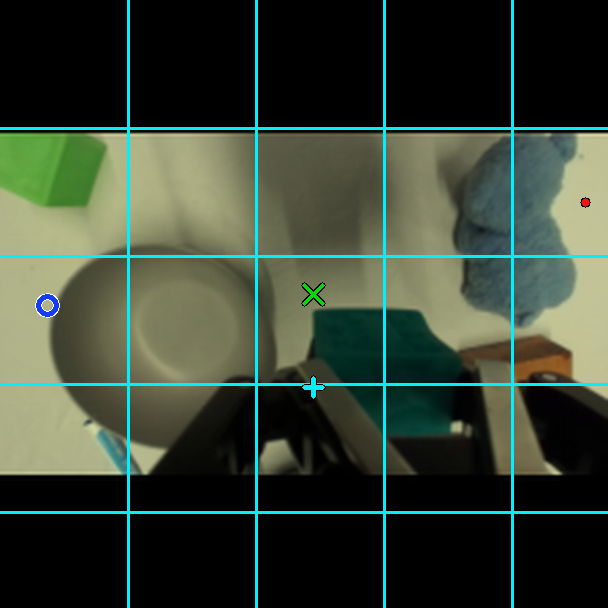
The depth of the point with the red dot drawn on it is 0.290 m.
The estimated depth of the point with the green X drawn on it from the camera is 0.306 m.
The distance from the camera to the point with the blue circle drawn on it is 0.302 m.
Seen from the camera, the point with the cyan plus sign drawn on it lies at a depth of 0.098 m.
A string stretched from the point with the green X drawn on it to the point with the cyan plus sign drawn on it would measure 0.211 m.
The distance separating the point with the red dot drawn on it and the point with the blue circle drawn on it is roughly 0.493 m.
